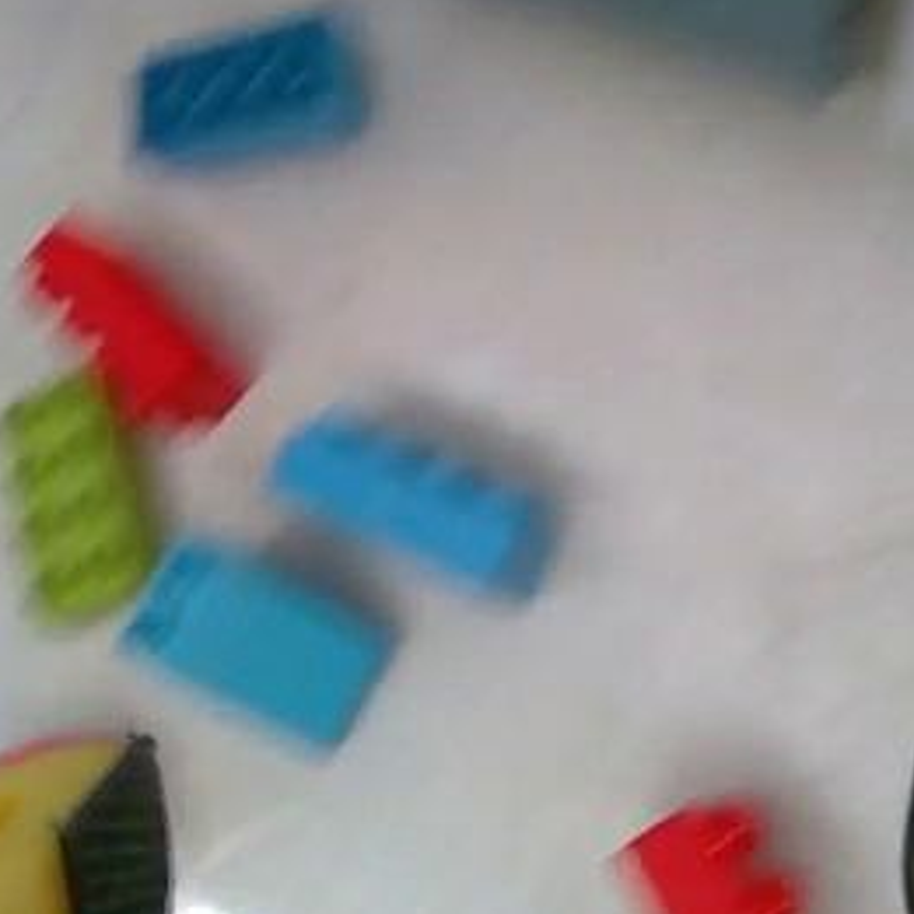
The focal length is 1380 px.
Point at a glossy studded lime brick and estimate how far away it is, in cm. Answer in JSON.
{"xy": [75, 474], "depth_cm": 36.2}
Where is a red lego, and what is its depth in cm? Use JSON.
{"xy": [726, 912], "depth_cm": 26.6}
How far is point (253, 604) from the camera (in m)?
0.318
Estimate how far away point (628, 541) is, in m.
0.326
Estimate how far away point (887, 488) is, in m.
0.310
